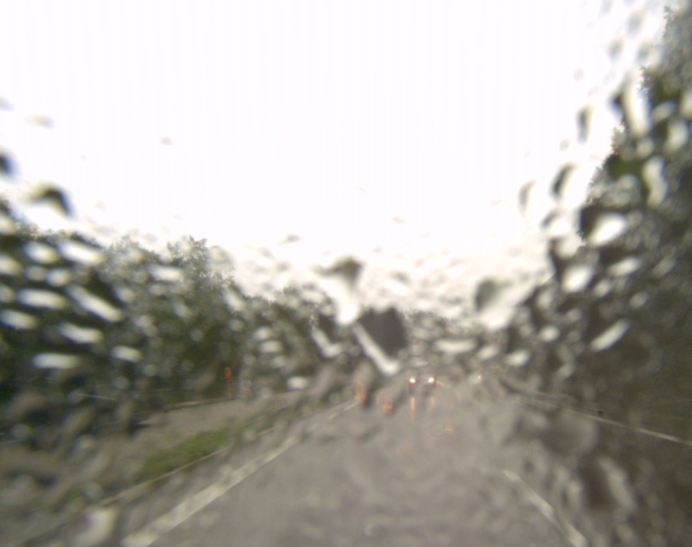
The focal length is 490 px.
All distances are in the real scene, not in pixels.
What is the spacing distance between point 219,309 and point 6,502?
3417cm

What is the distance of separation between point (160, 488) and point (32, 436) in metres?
5.86

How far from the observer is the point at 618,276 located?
1958 centimetres

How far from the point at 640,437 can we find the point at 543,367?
19.5 m

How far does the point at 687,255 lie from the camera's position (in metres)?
14.1

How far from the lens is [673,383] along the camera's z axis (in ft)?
40.6

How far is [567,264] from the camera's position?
31.5 metres

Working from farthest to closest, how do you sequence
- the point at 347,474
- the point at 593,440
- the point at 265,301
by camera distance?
the point at 265,301, the point at 593,440, the point at 347,474

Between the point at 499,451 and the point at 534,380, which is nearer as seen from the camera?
the point at 499,451

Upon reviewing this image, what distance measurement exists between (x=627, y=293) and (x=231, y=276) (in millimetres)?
44758

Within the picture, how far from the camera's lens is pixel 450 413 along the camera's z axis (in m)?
16.6

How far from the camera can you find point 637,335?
614 inches

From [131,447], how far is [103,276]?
18.8 m

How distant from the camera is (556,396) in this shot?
22.3 metres

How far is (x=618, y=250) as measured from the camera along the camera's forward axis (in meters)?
20.9

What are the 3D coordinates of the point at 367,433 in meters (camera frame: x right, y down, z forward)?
(0.56, 4.03, 11.95)

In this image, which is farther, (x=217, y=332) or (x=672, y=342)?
(x=217, y=332)

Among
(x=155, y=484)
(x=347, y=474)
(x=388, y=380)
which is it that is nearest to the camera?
(x=155, y=484)

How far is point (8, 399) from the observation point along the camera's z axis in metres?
12.2

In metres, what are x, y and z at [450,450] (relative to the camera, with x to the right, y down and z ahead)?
(2.10, 3.53, 9.29)

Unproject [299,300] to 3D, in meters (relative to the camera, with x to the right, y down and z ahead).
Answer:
(-7.26, 4.83, 81.74)

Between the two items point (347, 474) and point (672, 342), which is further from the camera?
point (672, 342)

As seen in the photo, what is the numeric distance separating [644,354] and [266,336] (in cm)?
4763
